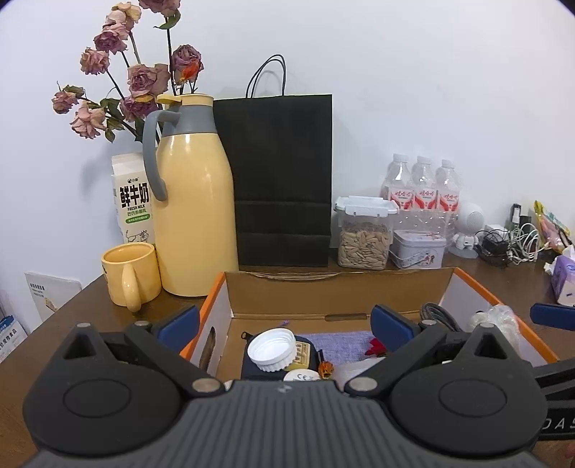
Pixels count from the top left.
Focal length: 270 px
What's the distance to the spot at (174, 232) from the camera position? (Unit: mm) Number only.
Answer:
371
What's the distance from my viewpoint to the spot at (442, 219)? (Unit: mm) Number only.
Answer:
544
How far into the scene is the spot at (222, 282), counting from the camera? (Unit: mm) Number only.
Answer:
312
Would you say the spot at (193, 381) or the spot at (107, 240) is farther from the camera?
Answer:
spot at (107, 240)
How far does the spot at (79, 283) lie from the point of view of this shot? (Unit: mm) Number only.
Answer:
727
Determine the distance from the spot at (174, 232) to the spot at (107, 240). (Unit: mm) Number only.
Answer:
470
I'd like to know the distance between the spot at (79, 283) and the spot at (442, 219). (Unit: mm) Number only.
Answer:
1121
